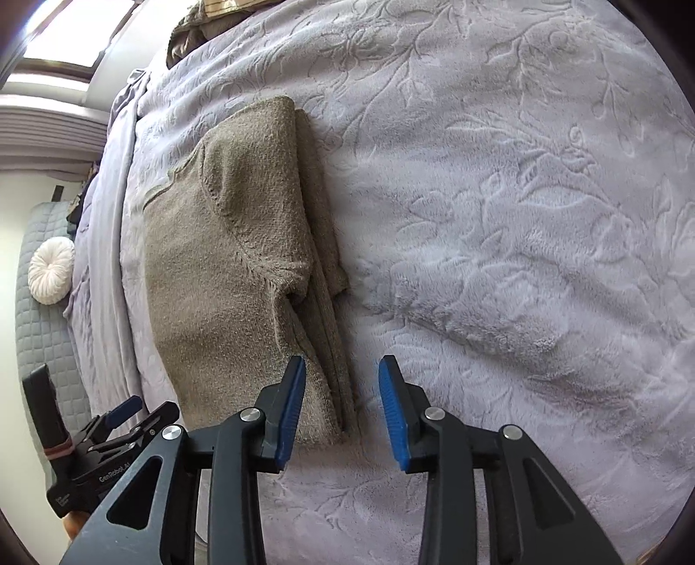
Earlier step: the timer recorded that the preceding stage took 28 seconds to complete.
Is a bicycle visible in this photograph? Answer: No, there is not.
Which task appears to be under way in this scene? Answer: Folding clothing.
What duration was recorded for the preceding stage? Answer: 28 seconds.
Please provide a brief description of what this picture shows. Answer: A folded olive-brown knit garment lies on a pale lavender embossed cover, with black gripper fingers with blue pads in the foreground and another black gripper at the lower left.
Estimate how far from the lens the olive-brown sweater at (226, 270) is. Round it. Answer: ~0.18 meters
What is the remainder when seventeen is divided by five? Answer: Two.
